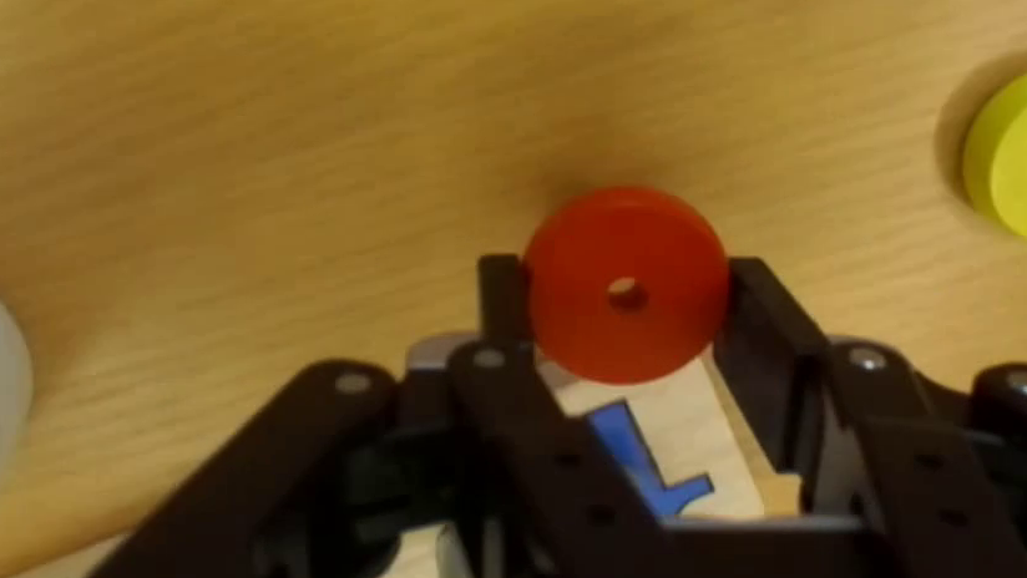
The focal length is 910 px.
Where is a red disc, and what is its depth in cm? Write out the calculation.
Pixel: (623, 252)
Endpoints: (529, 294), (728, 276)
Size in pixels = √((728 − 529)² + (294 − 276)²) = 200 px
Actual size ≈ 3.4 cm
Depth = focal length × actual size ÷ size in pixels = 910 × 3.4 ÷ 200 = 15.5 cm
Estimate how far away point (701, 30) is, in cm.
17.3
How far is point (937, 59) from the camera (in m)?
0.18
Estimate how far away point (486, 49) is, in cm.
17.4
